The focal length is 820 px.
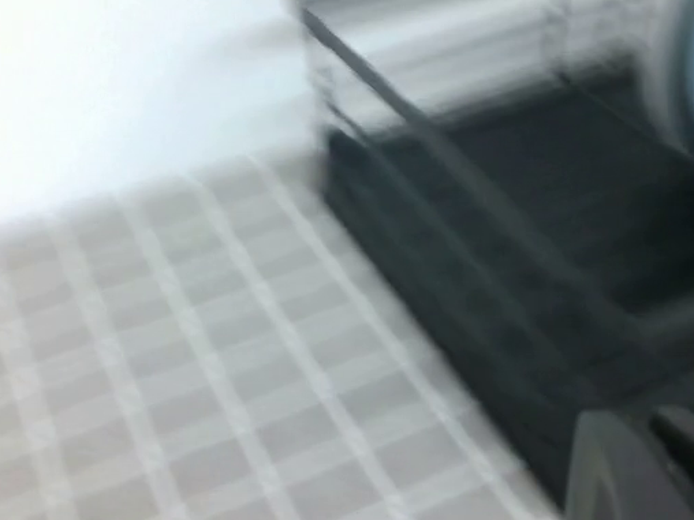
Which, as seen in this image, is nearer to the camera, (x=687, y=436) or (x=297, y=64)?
(x=687, y=436)

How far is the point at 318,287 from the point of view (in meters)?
0.50

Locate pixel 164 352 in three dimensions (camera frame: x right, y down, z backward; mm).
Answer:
(-105, 54, -471)

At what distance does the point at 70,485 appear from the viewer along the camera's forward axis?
1.345 feet

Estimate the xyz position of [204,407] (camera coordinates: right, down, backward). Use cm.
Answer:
(-7.7, 7.9, -44.1)

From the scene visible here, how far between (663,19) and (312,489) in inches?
12.34

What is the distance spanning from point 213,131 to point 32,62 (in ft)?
0.42

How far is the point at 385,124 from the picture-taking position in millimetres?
587

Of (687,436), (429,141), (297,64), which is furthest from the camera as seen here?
(297,64)

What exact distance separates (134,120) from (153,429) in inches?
8.47

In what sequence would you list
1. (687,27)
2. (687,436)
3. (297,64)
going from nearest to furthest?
1. (687,436)
2. (687,27)
3. (297,64)

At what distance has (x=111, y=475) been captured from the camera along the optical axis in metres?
0.41

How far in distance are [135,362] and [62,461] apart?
7.0 cm

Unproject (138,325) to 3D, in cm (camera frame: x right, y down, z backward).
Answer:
(-12.4, 3.9, -48.8)

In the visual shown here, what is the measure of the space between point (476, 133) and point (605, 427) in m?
0.49

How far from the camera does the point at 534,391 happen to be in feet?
1.35

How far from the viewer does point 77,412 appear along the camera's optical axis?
0.44m

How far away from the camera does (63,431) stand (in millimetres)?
434

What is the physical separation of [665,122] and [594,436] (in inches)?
16.89

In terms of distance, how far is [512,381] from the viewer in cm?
41.2

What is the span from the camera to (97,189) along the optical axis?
565mm

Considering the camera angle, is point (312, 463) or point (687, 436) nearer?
point (687, 436)
